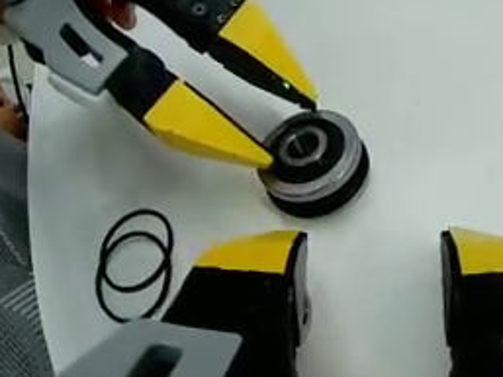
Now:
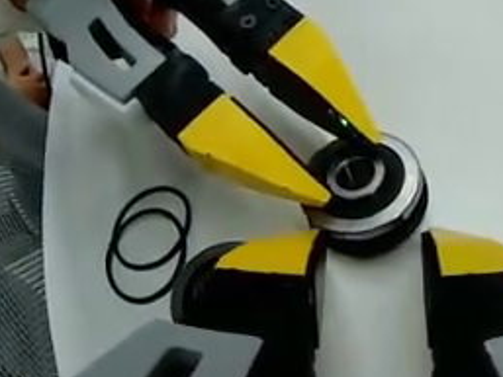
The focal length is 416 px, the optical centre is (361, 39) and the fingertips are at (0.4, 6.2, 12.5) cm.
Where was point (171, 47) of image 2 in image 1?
[131, 44]
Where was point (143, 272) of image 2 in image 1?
[132, 294]
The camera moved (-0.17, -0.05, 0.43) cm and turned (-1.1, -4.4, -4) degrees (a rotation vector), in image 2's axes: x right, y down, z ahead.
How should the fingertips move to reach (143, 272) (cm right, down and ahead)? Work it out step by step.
In image 1: (132, 294)
Lens distortion: too large to triangulate
Depth ≈ 13.1 cm
Right of the camera ≈ -8.8 cm
Down from the camera ≈ 9.4 cm
Offset = (right, down, depth) - fingertips = (-8.8, 9.4, 13.1) - (0.4, 6.2, 12.5) = (-9.2, 3.2, 0.6) cm
Would the fingertips close on that exact spot? no
